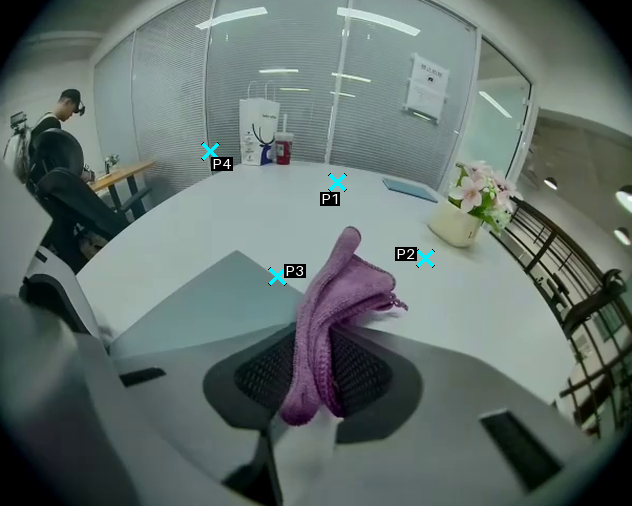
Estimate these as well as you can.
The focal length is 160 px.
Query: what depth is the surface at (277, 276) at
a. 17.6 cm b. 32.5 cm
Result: a
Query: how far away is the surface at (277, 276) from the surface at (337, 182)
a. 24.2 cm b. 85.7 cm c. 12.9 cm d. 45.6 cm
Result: d
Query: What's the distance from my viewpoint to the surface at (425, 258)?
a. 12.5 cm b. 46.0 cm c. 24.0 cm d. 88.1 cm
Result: c
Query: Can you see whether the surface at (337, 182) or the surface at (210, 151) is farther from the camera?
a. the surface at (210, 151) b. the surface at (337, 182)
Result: a
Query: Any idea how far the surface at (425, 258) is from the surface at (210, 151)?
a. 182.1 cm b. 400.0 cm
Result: a
